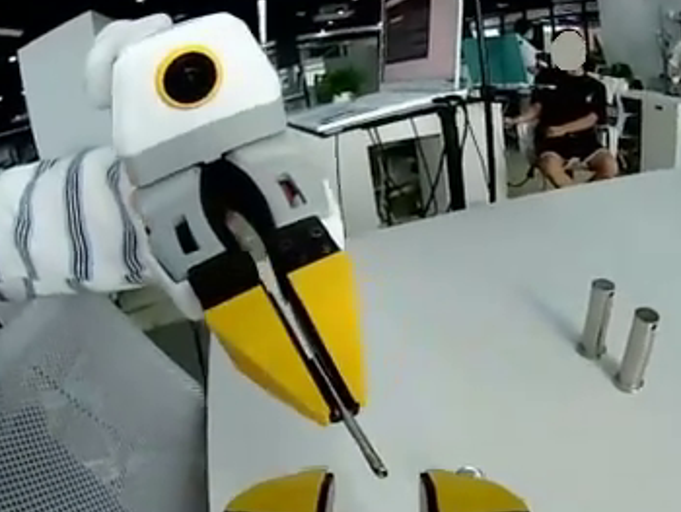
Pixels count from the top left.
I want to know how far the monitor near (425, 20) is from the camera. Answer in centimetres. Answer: 68.4
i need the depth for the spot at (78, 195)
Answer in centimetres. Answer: 24.0
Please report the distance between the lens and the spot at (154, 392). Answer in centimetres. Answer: 29.3
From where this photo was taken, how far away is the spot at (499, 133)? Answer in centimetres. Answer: 207.9
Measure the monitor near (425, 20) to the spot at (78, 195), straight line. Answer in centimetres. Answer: 68.7
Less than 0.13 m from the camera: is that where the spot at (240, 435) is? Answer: no
